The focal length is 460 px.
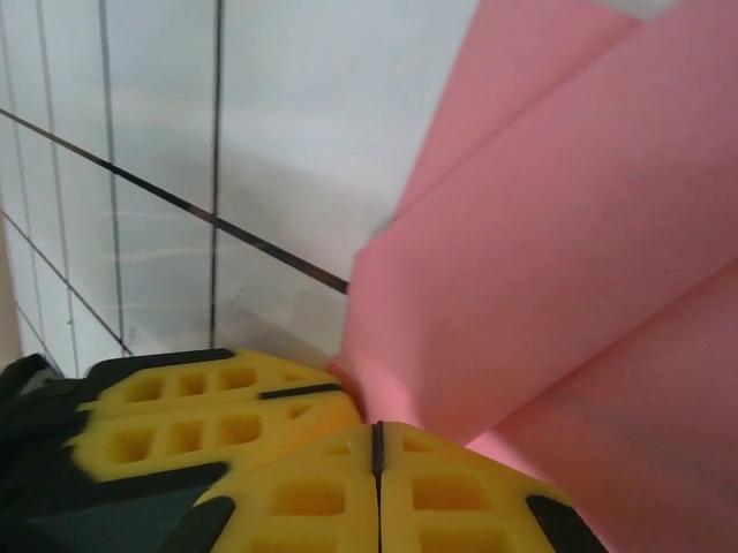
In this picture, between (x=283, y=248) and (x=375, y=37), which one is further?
(x=283, y=248)

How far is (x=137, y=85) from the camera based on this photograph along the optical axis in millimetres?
189

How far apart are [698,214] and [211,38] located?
144 mm

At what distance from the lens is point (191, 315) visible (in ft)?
0.62

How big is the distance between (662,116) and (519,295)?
0.04 m

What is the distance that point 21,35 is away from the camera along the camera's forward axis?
29.2 cm

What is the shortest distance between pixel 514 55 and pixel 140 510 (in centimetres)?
11.1

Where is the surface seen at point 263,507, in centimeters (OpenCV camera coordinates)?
(-1.4, 3.1, 6.1)

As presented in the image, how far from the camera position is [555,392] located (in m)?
0.09

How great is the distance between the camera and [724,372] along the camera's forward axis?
0.07 meters

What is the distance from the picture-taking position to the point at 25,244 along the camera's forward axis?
0.40 metres

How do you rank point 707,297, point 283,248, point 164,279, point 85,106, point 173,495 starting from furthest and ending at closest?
point 85,106
point 164,279
point 283,248
point 173,495
point 707,297

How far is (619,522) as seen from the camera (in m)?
0.08

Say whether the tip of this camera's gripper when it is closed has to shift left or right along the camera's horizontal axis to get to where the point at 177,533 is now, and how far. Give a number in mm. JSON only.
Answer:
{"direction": "left", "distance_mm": 26}

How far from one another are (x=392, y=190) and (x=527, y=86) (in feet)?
0.12

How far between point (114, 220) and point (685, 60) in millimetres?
245

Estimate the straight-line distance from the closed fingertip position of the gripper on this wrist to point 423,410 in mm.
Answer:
21

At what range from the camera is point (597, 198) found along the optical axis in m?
0.07

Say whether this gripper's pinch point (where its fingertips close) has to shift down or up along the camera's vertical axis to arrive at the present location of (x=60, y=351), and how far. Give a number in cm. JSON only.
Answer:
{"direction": "down", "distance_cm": 2.4}

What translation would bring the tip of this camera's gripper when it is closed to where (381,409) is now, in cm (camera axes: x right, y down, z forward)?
(0.1, 0.0, 2.7)

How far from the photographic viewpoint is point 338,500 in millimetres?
71

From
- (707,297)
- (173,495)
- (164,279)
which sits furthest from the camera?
(164,279)

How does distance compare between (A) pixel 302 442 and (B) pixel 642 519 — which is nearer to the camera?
(B) pixel 642 519

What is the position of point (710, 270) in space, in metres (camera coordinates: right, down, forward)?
(0.051, -0.002, 0.067)

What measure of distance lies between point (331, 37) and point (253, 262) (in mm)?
73

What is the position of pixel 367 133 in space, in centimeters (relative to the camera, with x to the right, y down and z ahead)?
(0.0, -3.5, 10.7)

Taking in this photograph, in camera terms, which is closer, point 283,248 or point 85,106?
point 283,248
